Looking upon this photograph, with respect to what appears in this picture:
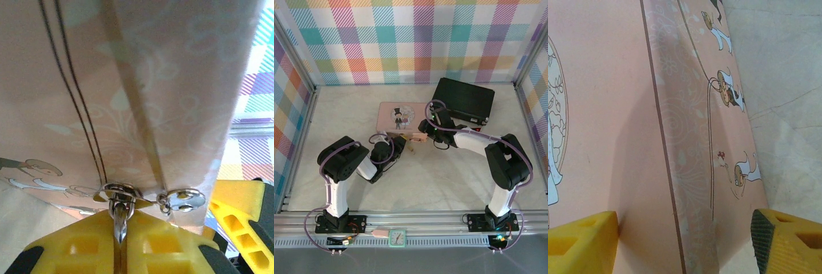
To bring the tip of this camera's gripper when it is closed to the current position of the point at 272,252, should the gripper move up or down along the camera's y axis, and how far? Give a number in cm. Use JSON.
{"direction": "down", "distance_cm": 2.7}

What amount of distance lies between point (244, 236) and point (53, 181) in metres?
0.122

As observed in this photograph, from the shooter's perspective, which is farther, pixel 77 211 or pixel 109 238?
pixel 77 211

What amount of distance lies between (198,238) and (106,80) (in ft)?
0.180

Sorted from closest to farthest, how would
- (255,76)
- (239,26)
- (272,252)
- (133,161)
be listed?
(239,26) → (133,161) → (272,252) → (255,76)

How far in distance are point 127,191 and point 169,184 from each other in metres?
0.015

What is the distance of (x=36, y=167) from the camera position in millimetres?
74

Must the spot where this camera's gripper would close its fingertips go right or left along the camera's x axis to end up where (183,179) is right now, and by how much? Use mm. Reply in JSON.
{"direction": "right", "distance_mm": 22}

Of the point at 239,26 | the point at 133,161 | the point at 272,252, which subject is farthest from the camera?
the point at 272,252

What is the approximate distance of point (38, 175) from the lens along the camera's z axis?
81mm

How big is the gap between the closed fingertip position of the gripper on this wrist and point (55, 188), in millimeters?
31

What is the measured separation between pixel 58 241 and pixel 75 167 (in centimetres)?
2.3

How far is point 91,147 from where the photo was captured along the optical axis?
5.9 cm

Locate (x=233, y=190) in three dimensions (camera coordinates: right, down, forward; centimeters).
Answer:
(6.2, 3.4, 14.9)

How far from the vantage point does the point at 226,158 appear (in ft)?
2.566

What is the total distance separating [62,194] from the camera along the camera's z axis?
10.2cm

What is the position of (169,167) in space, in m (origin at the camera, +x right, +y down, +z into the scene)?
(0.009, 0.008, 0.064)

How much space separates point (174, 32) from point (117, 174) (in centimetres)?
4.9

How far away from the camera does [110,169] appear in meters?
0.069

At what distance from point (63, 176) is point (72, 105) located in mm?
43

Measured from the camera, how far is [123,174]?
7.1 centimetres

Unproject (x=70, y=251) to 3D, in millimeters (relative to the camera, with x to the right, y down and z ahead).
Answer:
(-21, 36, 68)

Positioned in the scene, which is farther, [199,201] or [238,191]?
[238,191]

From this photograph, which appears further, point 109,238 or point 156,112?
point 109,238

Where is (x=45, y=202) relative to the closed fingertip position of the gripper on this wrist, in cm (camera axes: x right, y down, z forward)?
(-4.4, 0.1, 2.9)

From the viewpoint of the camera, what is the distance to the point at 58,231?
2.73 inches

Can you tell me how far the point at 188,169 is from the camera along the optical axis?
65 mm
